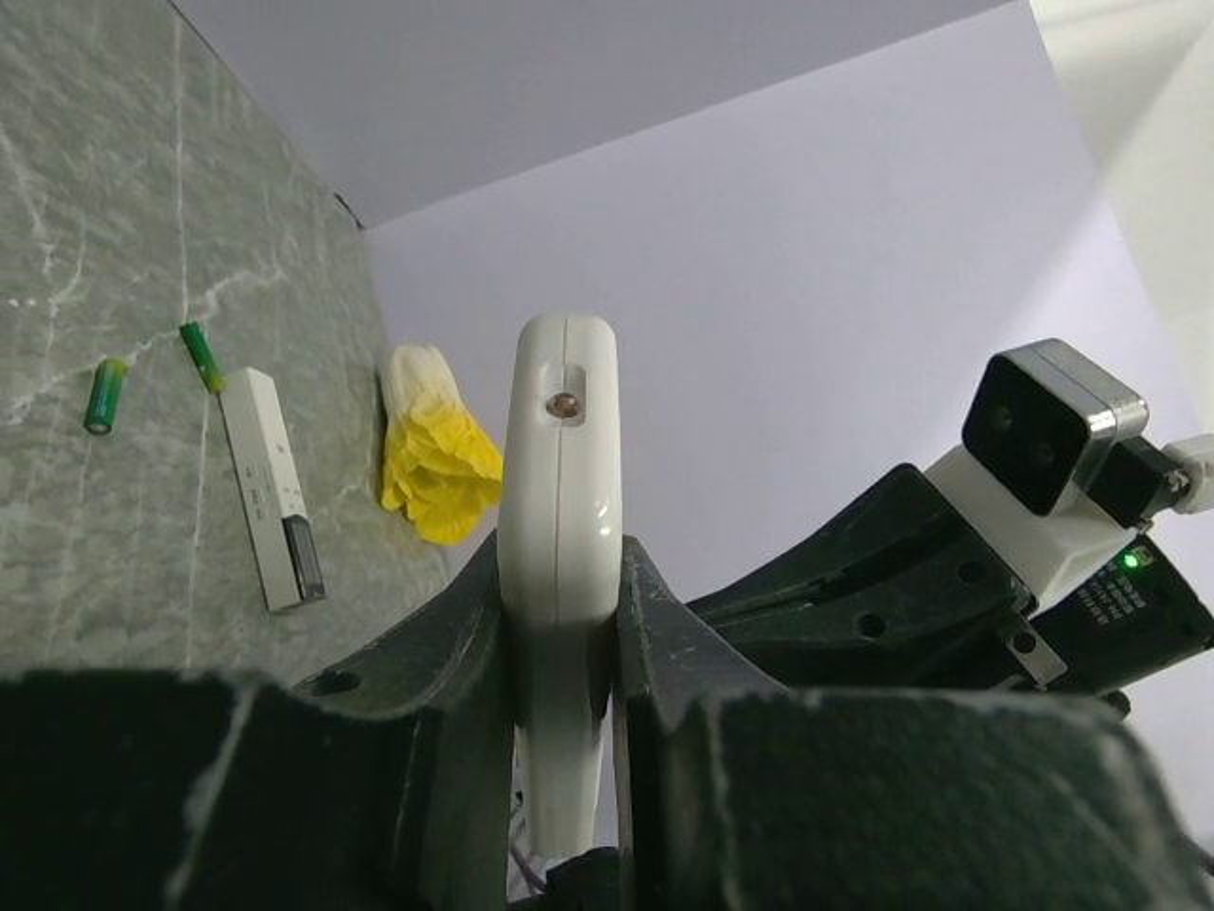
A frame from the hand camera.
What is the longest dimension of the narrow white-and-black bar? Answer in a sentence.
I'd say 15.2cm.
Check whether the width of the narrow white-and-black bar is under 7cm. True or false?
True
what depth is the narrow white-and-black bar at
Answer in a sentence.
That's 44.8cm.
